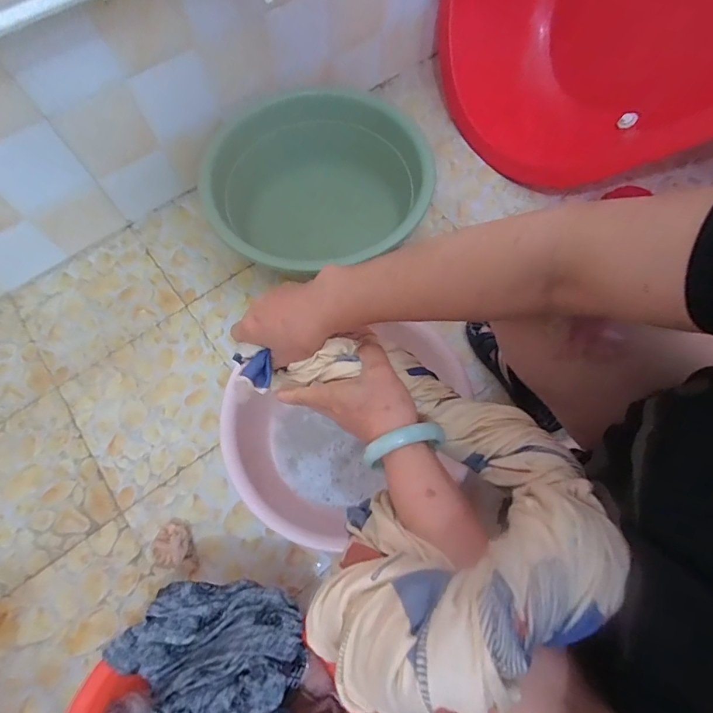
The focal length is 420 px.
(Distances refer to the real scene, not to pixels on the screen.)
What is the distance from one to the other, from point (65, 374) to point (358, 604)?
811 millimetres

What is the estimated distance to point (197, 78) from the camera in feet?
2.604

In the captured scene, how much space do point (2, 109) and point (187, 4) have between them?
1.091ft

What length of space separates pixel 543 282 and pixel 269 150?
81.3 cm

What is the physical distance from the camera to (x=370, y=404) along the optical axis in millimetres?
368

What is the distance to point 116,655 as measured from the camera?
0.536 metres

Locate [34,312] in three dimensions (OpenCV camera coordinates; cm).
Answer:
(-66.6, -9.1, 86.7)

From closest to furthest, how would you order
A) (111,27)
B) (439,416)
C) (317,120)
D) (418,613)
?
(418,613) < (439,416) < (111,27) < (317,120)

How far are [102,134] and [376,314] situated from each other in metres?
0.723

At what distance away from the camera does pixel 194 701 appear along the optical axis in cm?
51.2

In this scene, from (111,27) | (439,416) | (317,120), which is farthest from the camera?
(317,120)

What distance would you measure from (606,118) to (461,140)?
0.329 m

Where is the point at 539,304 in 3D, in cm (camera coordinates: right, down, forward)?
(13.9, -4.0, 31.9)

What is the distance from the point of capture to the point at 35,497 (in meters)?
0.748

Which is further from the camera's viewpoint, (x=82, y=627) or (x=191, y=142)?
(x=191, y=142)

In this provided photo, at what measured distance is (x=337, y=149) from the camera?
92.9cm

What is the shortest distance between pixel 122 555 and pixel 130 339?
39.9 centimetres

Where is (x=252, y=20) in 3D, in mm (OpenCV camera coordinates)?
(-192, -620, 774)

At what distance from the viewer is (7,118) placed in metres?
0.657

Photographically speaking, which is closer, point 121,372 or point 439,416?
point 439,416

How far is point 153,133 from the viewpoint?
82.9cm

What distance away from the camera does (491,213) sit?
957 millimetres

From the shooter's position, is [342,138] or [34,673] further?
[342,138]
